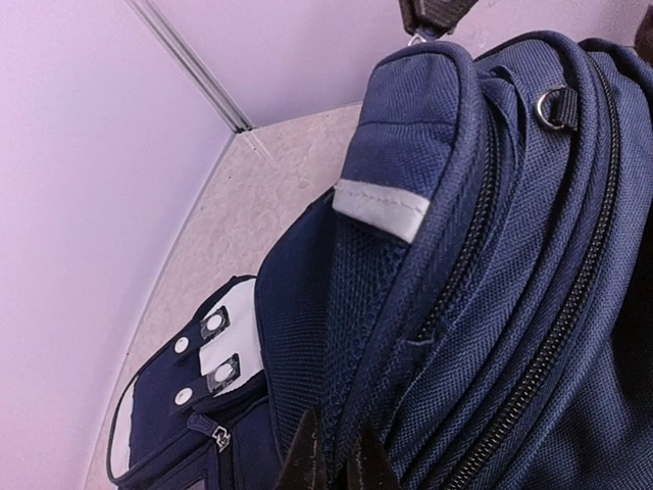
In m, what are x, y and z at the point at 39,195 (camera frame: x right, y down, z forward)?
(-0.426, -0.074, 0.410)

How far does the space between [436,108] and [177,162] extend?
2.102 ft

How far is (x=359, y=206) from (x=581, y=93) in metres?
0.10

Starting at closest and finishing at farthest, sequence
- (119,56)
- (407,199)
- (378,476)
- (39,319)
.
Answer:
(378,476)
(407,199)
(39,319)
(119,56)

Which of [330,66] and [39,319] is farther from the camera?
[330,66]

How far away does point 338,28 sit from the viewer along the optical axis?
0.53 metres

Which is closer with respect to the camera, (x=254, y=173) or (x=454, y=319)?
(x=454, y=319)

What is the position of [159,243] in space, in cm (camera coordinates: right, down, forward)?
(-30.3, -0.4, 60.4)

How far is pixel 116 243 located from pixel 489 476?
0.60 metres

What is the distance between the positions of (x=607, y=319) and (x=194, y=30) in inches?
29.60

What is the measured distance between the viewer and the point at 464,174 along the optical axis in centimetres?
8.3

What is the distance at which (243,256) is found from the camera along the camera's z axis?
497 mm

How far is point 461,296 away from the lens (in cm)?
9.2

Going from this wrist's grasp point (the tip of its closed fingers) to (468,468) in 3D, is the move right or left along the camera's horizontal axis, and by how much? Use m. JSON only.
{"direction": "right", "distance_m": 0.037}

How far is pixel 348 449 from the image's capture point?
7.1 centimetres

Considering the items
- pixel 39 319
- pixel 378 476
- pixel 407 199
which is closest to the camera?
pixel 378 476

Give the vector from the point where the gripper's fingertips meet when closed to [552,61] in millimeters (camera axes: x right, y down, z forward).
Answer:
(88, -123, 16)

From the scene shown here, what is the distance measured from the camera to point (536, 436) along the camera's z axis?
3.14 inches

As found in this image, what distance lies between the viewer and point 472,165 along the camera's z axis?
0.280 ft

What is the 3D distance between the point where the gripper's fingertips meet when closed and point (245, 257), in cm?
41.9

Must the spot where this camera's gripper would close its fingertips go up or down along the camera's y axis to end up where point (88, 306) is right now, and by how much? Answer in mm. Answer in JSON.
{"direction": "down", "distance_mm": 45}

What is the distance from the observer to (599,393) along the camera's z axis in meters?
0.09

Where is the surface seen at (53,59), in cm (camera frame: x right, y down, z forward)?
(-43.8, -29.7, 40.4)

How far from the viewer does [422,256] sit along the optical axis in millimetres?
79

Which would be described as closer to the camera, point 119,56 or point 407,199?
point 407,199

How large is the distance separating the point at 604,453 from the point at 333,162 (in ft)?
1.60

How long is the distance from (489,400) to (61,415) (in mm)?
602
